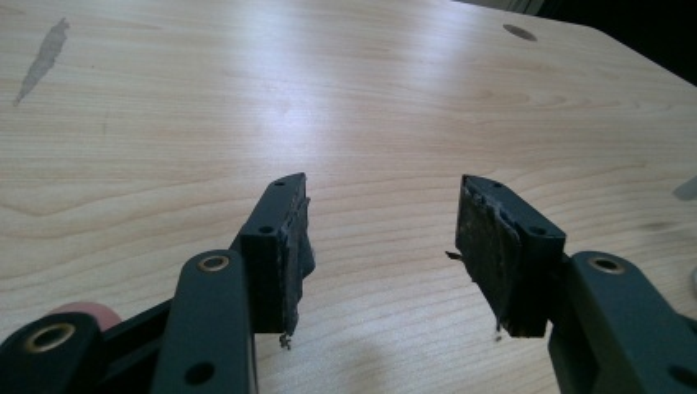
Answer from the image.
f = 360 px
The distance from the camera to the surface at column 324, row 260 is 14.0 centimeters.
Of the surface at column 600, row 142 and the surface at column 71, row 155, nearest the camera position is the surface at column 71, row 155.
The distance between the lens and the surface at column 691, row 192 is 26.3 centimeters.
